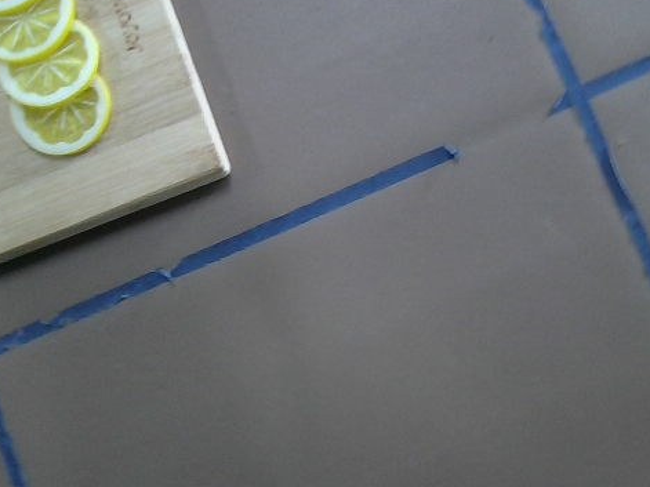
Query: What's the z-distance of the surface at (638,425) from the camera? Reply in plain English.
Result: That's 35.9 cm.
Query: Estimate the camera's range to the surface at (18,134). Reply in plain English.
Result: That's 38.3 cm.
Query: In the actual world, the surface at (505,95) is how far from the surface at (229,305)? Reply in plain English.
Result: Somewhere around 20.8 cm.
